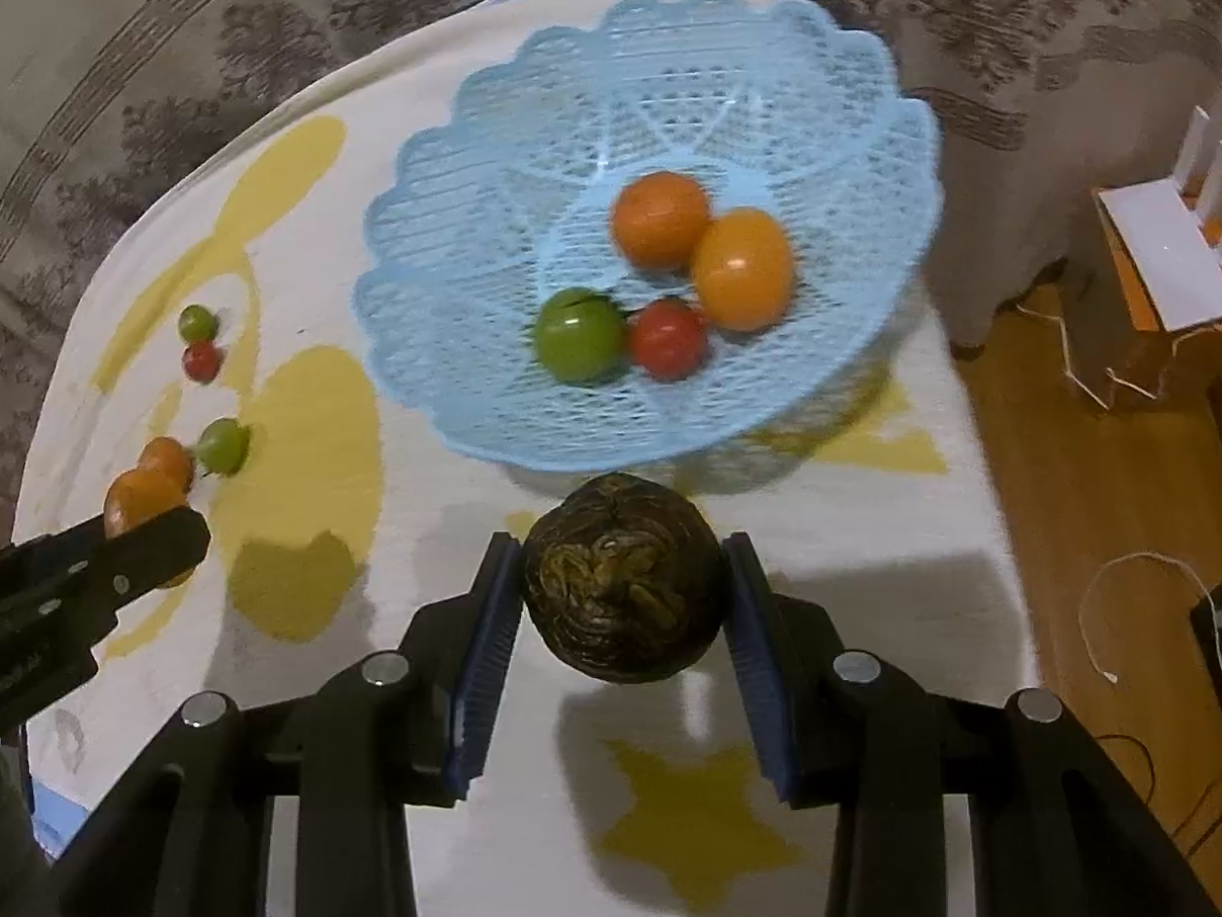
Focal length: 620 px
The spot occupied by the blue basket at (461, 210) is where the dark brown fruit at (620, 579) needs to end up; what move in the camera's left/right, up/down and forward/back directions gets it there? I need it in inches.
left by 2.7; up by 4.5; forward by 6.2
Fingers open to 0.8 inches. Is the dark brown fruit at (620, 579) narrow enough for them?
No.
